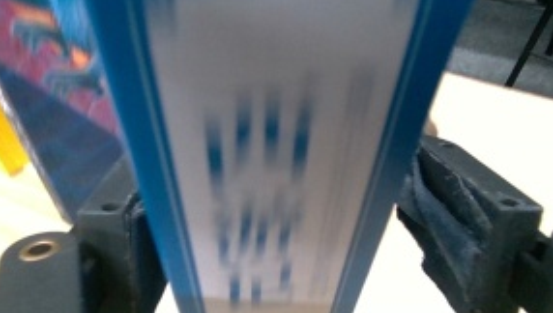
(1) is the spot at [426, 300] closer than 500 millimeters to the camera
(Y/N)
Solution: Y
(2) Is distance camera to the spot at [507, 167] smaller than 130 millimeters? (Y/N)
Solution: N
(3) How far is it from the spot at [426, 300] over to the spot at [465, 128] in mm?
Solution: 149 millimeters
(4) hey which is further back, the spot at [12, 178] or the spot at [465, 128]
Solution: the spot at [465, 128]
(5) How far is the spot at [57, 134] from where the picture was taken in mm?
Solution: 219 millimeters
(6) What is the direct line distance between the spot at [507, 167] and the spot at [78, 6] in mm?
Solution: 288 millimeters
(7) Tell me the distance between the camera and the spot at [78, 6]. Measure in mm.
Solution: 206 millimeters
